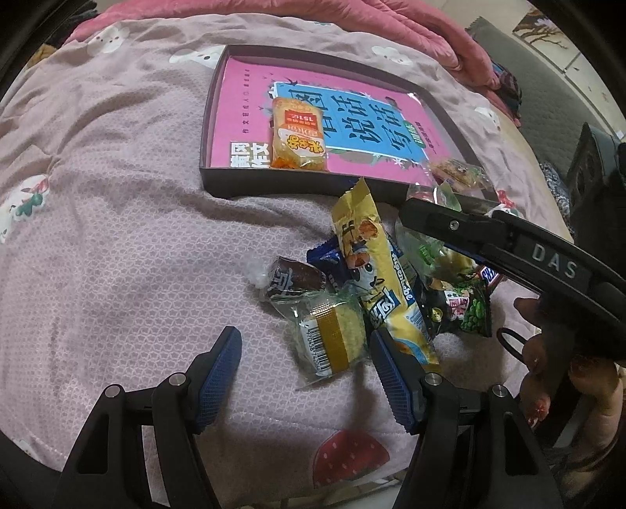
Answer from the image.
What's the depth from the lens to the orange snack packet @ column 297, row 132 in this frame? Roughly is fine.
148 mm.
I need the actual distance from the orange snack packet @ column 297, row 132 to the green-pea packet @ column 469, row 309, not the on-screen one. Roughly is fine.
176 mm.
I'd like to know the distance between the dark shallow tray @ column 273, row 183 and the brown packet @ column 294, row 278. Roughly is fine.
57 mm.
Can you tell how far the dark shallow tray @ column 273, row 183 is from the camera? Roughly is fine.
135 mm.
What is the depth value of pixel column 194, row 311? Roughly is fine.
115 mm.
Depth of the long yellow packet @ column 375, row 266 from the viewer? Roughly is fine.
117 mm.
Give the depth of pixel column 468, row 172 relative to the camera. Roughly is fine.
195 mm.
